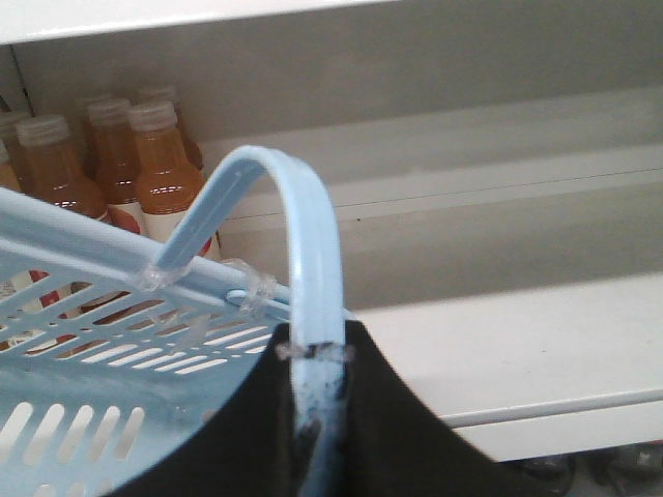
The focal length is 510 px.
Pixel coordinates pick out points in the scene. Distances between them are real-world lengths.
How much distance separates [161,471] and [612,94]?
0.69 m

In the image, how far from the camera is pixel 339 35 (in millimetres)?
568

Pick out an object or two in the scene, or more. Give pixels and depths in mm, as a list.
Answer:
- basket (123, 343): 245 mm

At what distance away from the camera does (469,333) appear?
43.6 centimetres

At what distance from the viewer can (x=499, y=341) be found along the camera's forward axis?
42.5 centimetres

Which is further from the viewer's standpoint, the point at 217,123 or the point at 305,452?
the point at 217,123

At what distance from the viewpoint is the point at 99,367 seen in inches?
10.94

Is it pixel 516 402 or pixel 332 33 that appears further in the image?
pixel 332 33

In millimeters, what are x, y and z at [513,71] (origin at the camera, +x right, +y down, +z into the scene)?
(226, -179, 596)

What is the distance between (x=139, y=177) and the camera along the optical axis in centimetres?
48.2

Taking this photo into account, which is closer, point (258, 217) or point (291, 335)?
point (291, 335)

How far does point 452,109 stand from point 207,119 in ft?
0.96

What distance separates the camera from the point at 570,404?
1.202 feet

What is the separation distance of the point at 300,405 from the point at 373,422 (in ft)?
0.05

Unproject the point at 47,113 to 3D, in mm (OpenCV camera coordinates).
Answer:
(-299, -124, 566)

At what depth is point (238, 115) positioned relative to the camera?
60.6 centimetres

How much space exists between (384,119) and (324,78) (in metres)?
0.09

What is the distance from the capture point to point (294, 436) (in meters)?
0.08
